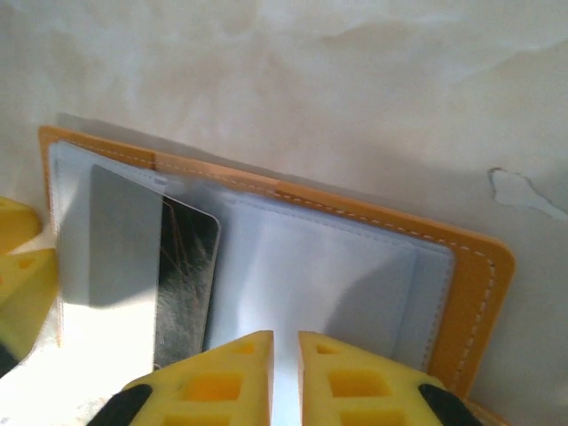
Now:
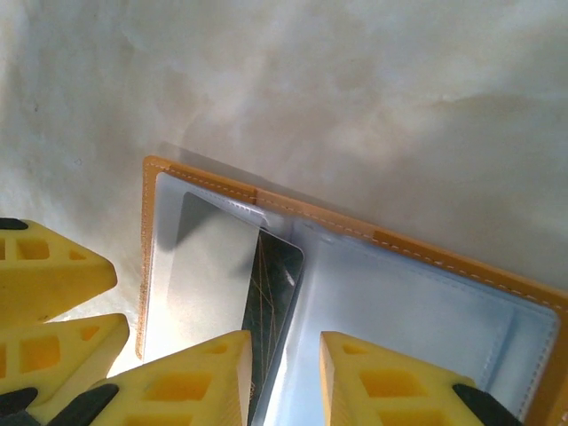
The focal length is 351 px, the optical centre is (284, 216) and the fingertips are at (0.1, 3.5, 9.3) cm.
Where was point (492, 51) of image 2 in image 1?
out of view
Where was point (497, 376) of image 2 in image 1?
[405, 324]
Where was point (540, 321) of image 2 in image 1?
[438, 260]
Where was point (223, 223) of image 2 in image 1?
[126, 192]
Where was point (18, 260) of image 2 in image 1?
out of view
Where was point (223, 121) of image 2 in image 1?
[115, 83]
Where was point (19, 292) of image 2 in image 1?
out of view
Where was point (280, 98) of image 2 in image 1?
[170, 50]
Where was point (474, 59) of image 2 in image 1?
out of view
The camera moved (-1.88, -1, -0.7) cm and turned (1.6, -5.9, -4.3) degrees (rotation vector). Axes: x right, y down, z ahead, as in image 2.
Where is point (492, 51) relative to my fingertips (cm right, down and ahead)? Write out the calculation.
Match in image 1: out of view, so can't triangulate
Depth: about 8.3 cm
Right of the camera = (x - centre x) * depth / focal length = (492 - 284) * 8.3 / 351 = 4.9 cm
Down from the camera = (y - centre y) * depth / focal length = (51 - 216) * 8.3 / 351 = -3.9 cm
From the fingertips = (right, down, depth) - fingertips = (4.9, -3.9, 8.3) - (0.1, 3.5, 9.3) = (4.8, -7.4, -1.0) cm
Is that point where the fingertips would close? no
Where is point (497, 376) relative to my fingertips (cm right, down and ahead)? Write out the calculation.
Match in image 1: (405, 324)
Lens distortion: small
Corrected for the turn = (405, 324) rotated by (-1.6, 5.9, 4.3) degrees = (439, 350)
Disparity in x = 439 - 497 = -58 px
Pixels from centre = 439 - 284 = 155 px
Depth = (focal length * move right - pixels from centre * move ahead) / disparity = (351 * (-1.88) - 155 * (-0.7)) / (-58) = (-659.88 - (-108.5)) / (-58) = -551.38 / (-58) = 9.5 cm
Right of the camera = (x - centre x) * depth / focal length = (497 - 284) * 9.5 / 351 = 5.8 cm
Down from the camera = (y - centre y) * depth / focal length = (376 - 216) * 9.5 / 351 = 4.3 cm
From the fingertips = (right, down, depth) - fingertips = (5.8, 4.3, 9.5) - (0.1, 3.5, 9.3) = (5.7, 0.8, 0.2) cm
Is that point where the fingertips would close? no
